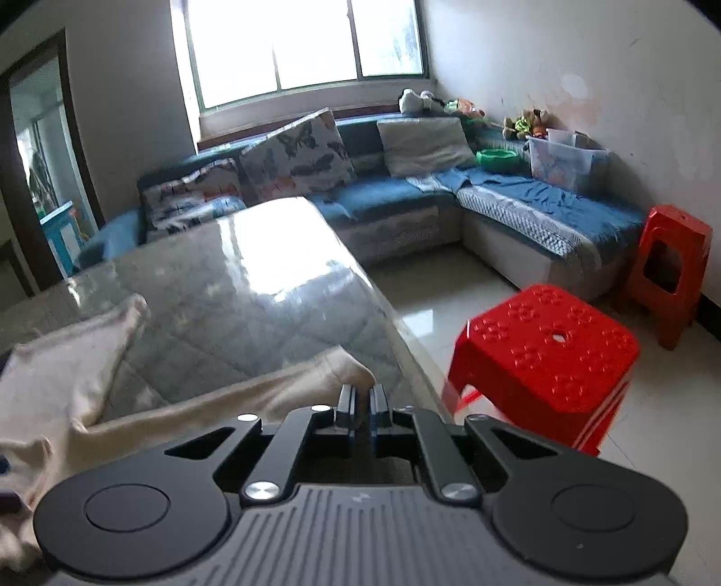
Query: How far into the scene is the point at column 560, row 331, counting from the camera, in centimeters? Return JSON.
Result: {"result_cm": 50.3}
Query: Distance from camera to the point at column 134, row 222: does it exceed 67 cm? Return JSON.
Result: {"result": true}
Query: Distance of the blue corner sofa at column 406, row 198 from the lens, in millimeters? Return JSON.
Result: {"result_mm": 1531}
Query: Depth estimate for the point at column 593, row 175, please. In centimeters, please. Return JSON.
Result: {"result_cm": 124.3}
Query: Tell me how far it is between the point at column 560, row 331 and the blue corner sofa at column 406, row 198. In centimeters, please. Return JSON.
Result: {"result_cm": 118.6}
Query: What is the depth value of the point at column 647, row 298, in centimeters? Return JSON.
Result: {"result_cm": 99.4}
